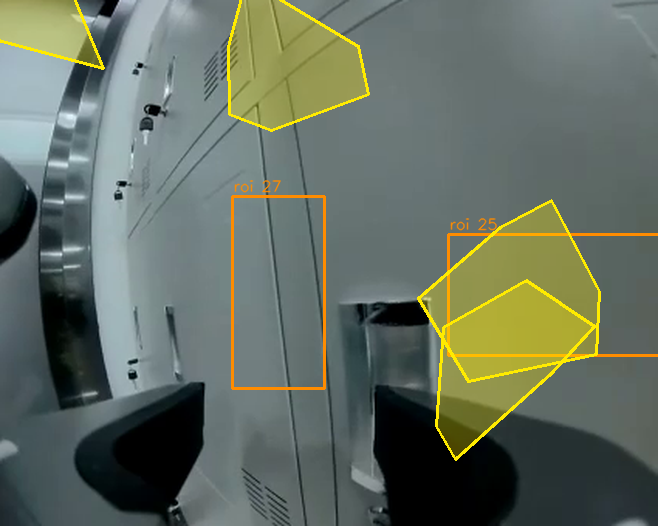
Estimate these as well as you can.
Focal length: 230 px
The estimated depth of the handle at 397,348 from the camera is 9.7 cm.
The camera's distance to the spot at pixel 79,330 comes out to 35.1 cm.
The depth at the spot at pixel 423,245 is 9.1 cm.
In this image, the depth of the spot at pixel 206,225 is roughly 19.4 cm.
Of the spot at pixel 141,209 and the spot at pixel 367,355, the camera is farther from the spot at pixel 141,209.
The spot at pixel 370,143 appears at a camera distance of 10.3 cm.
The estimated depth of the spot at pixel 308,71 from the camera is 12.1 cm.
